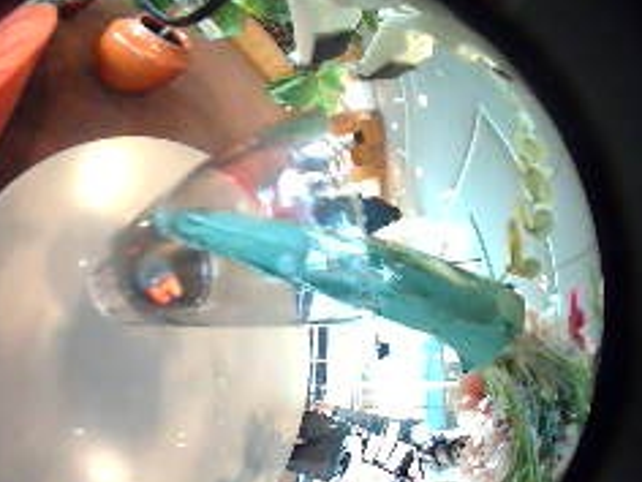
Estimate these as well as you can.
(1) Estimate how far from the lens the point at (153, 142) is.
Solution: Roughly 263 millimeters
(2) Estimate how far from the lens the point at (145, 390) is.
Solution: Roughly 132 millimeters
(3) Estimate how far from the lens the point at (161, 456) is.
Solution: Roughly 104 millimeters
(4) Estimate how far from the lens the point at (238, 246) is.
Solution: Roughly 98 millimeters
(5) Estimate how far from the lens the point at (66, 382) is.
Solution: Roughly 52 millimeters
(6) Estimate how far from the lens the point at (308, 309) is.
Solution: Roughly 105 millimeters
